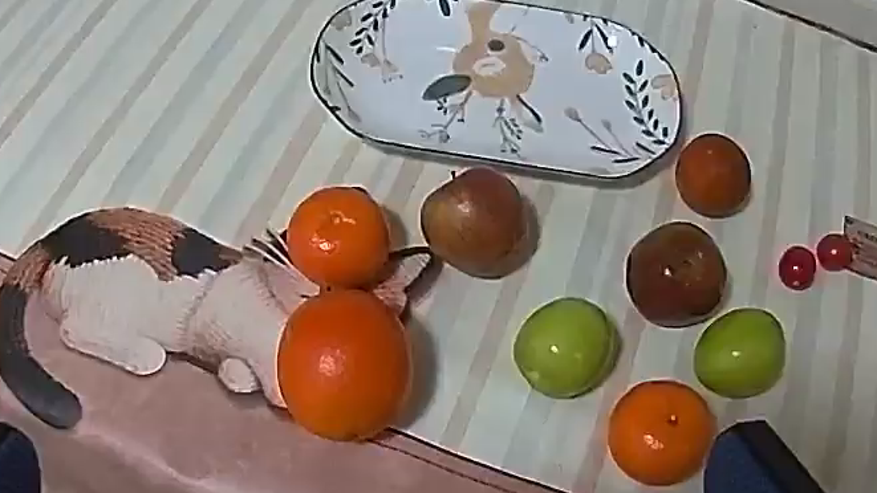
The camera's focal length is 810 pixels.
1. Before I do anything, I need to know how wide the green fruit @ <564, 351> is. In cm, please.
Maybe 6.1 centimeters.
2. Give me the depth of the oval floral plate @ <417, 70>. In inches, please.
The camera is 24.2 inches from the oval floral plate @ <417, 70>.
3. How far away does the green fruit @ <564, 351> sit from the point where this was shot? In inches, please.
Maybe 17.7 inches.
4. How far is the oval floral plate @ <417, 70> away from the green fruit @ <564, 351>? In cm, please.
It comes to 25.8 centimeters.
